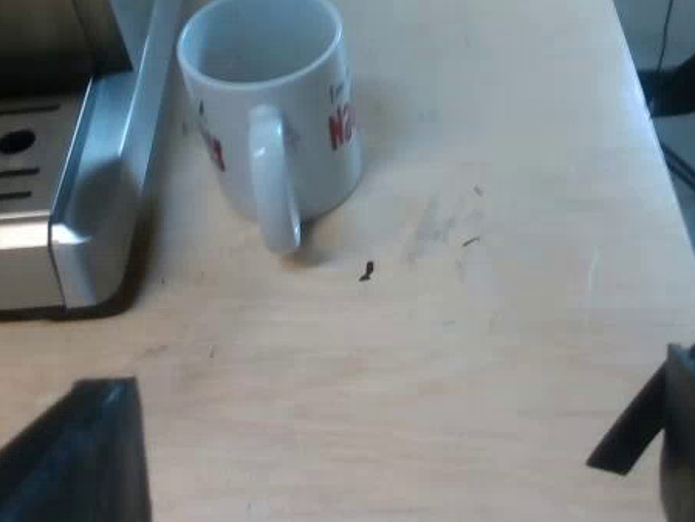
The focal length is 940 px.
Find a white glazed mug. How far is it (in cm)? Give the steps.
Position in the image: (268, 104)
Endpoints: (202, 136), (352, 103)
Size in pixels = sqrt((352 - 202)^2 + (136 - 103)^2) = 154 px
Real size: about 7.6 cm
Distance from the camera = focal length * real size / size in pixels = 940 * 7.6 / 154 = 46.4 cm
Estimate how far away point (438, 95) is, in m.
0.56
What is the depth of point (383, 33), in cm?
60.9
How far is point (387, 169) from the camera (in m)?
0.52
